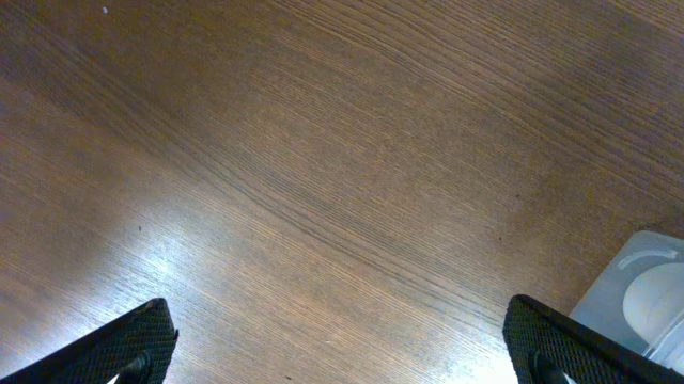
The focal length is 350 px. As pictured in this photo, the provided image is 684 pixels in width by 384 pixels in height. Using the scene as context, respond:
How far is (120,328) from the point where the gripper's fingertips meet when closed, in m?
0.052

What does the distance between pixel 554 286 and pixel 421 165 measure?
0.152 meters

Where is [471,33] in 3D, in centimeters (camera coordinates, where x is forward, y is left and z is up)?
(27.0, -10.0, 12.5)

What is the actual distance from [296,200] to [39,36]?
0.290 m

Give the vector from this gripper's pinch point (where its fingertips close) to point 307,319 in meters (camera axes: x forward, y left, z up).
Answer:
(0.236, 0.034, -0.087)

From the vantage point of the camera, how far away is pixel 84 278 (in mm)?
362

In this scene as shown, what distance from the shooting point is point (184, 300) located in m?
0.348

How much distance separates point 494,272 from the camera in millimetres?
297

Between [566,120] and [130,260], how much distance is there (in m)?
0.419

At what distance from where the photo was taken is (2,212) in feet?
1.193

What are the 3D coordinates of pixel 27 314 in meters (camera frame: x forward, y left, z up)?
(0.382, 0.352, -0.135)

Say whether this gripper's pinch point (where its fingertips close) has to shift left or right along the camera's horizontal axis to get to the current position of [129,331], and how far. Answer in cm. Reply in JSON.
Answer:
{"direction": "left", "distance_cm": 4.6}

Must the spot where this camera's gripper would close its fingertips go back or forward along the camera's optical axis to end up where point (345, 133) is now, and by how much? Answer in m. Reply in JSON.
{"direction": "forward", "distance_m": 0.202}

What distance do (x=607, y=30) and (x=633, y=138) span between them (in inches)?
3.30

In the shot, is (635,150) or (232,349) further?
(232,349)

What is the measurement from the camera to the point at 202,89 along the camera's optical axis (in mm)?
309

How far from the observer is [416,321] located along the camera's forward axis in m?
0.315

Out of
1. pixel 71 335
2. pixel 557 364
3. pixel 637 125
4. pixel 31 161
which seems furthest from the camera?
pixel 71 335

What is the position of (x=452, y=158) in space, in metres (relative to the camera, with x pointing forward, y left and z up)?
(0.287, -0.090, 0.029)

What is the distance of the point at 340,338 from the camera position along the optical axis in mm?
329

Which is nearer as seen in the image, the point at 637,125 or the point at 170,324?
the point at 170,324

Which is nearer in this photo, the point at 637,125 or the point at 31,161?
the point at 637,125

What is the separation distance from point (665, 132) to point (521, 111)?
4.18 inches

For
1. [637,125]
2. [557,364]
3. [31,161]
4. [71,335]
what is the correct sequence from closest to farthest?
1. [557,364]
2. [637,125]
3. [31,161]
4. [71,335]

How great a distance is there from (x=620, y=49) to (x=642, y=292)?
0.188 m

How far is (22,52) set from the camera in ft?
1.080

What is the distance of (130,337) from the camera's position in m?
0.076
